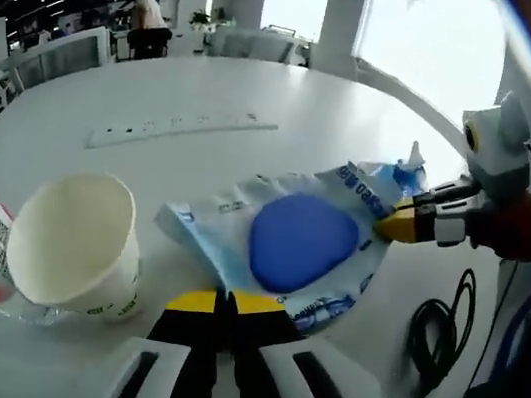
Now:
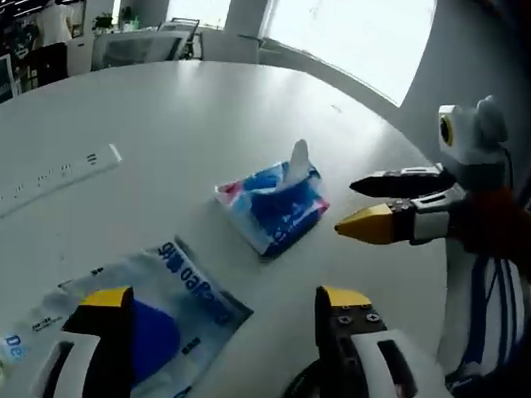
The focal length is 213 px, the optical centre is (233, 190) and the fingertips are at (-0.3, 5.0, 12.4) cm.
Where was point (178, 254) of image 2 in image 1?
[353, 175]
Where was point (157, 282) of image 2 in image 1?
[335, 194]
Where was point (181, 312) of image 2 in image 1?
[356, 217]
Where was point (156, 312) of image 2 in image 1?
[339, 214]
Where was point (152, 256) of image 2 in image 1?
[331, 175]
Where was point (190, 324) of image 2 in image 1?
[364, 227]
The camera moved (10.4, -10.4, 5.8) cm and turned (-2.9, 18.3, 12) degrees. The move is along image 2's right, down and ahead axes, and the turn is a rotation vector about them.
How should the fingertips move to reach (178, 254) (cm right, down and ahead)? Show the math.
In image 1: (353, 175)
Lens distortion: too large to triangulate
Depth by eye ≈ 18.2 cm
Right of the camera ≈ -5.0 cm
Down from the camera ≈ 5.7 cm
Offset = (right, down, depth) − fingertips = (-5.0, 5.7, 18.2) − (-0.3, 5.0, 12.4) = (-4.7, 0.7, 5.8) cm
If I closed now, would that point be between the fingertips? no
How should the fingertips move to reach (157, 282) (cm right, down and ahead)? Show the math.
In image 1: (335, 194)
Lens distortion: too large to triangulate
Depth by eye ≈ 16.6 cm
Right of the camera ≈ -6.7 cm
Down from the camera ≈ 8.0 cm
Offset = (right, down, depth) − fingertips = (-6.7, 8.0, 16.6) − (-0.3, 5.0, 12.4) = (-6.4, 3.0, 4.2) cm
If I closed now, would that point be between the fingertips? no
